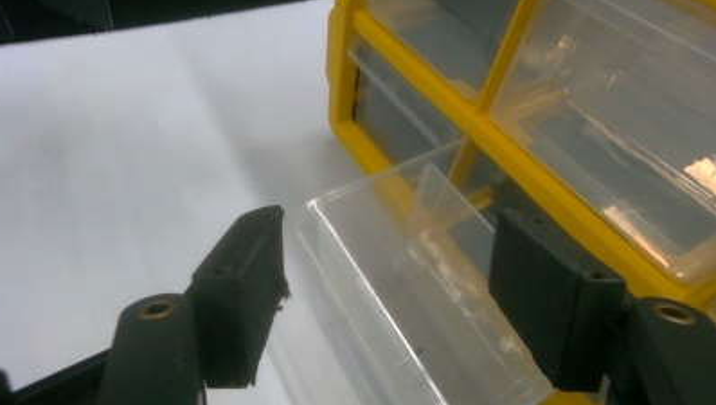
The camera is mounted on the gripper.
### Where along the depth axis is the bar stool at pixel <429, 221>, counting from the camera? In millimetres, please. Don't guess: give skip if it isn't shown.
skip

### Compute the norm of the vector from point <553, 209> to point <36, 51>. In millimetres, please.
488 mm

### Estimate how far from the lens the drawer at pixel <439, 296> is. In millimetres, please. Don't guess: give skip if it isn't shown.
269 mm

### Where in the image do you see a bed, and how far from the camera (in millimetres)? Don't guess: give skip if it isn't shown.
skip

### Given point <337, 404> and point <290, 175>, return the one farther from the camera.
point <290, 175>

